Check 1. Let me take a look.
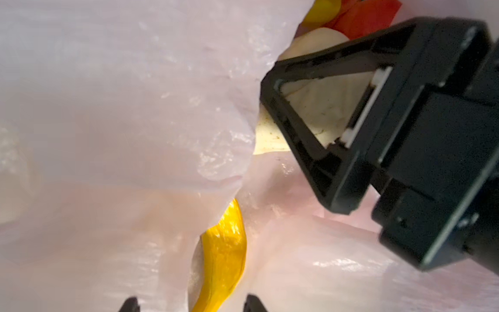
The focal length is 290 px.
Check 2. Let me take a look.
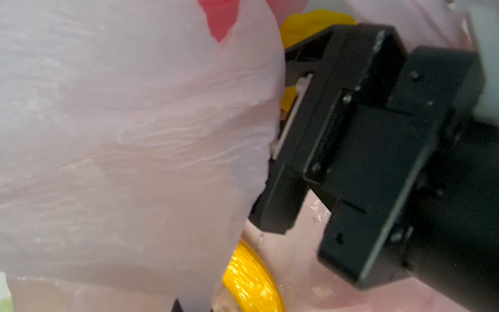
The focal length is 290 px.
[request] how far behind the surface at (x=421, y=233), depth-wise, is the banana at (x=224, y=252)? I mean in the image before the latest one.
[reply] Depth difference is 73 millimetres.
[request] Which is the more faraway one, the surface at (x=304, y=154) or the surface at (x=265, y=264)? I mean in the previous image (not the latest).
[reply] The surface at (x=265, y=264) is further away.
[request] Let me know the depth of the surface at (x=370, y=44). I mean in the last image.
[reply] About 100 millimetres from the camera.
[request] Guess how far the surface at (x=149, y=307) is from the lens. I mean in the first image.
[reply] Somewhere near 171 millimetres.
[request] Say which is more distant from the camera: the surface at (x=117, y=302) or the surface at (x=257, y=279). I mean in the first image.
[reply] The surface at (x=257, y=279) is deeper.
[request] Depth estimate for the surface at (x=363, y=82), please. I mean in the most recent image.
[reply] Roughly 98 millimetres.
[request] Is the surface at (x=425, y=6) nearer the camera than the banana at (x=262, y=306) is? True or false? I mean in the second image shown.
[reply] True
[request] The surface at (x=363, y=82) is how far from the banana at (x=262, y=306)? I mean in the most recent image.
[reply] 157 millimetres or so.
